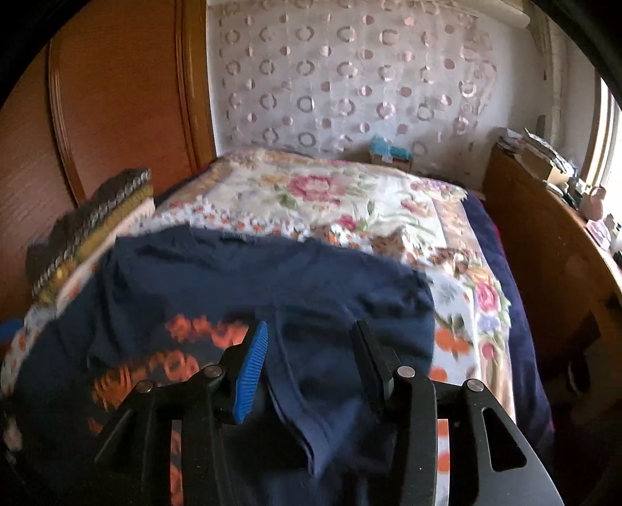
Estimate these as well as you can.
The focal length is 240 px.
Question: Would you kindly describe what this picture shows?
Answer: A black two-fingered gripper is held over a dark navy garment with orange-red lettering, spread on a bed with floral fabric in a room with wooden furniture and a wall covering patterned with rings and dots.

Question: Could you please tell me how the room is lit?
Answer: Dim, with daylight from the right

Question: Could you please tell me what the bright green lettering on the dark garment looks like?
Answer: The lettering on the dark garment is orange-red rather than green, and it looks large and wrinkled with the fabric.

Question: Depth to the floral bed near <350, 202>, please. Use inches. A rough figure will do. Just the number.
Answer: 36

